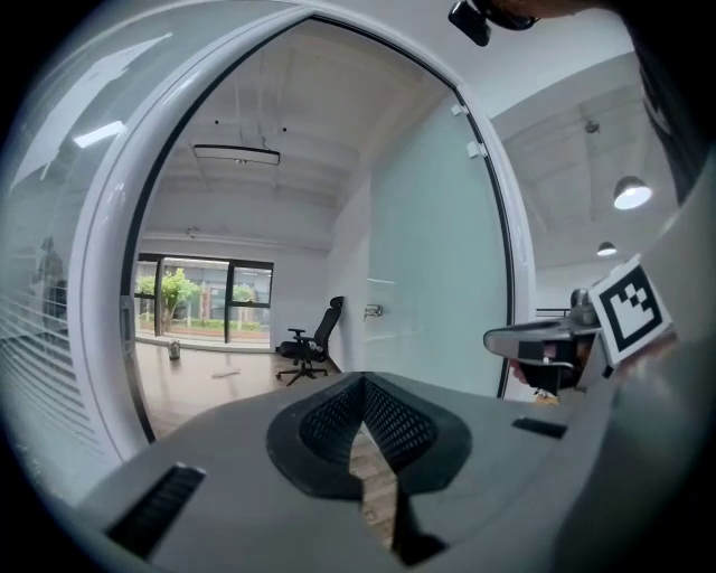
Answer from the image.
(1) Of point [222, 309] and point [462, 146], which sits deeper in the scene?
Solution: Point [222, 309].
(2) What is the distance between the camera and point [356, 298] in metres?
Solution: 1.93 m.
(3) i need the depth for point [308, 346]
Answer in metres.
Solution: 2.05 m.
